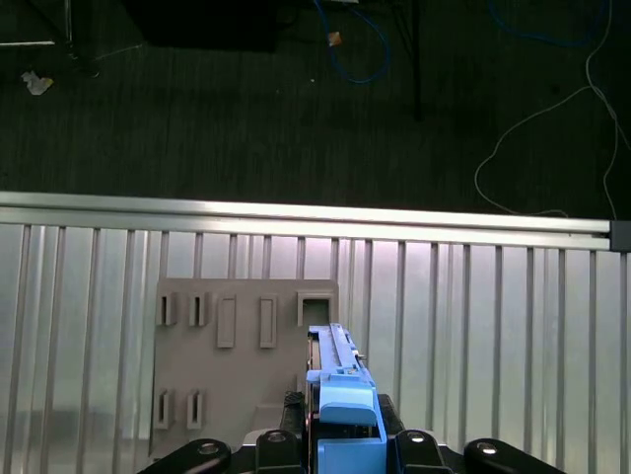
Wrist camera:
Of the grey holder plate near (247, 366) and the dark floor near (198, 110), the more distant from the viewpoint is the dark floor.
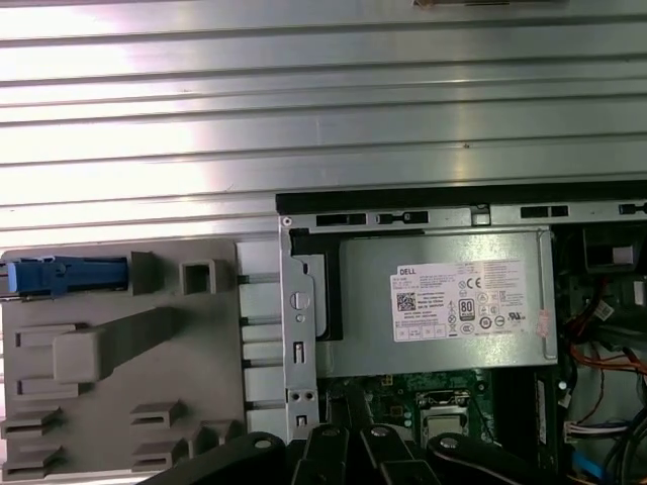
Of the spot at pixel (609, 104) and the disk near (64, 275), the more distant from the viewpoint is the spot at pixel (609, 104).
